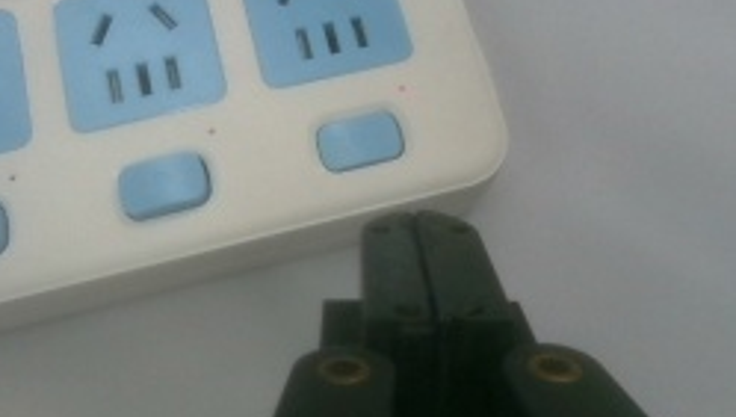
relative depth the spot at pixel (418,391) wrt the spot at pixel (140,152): -2.2 inches
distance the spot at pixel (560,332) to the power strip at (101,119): 4.6 inches
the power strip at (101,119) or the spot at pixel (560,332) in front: the power strip at (101,119)
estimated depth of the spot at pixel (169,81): 5.5 inches
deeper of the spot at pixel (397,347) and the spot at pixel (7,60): the spot at pixel (7,60)
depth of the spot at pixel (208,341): 6.1 inches
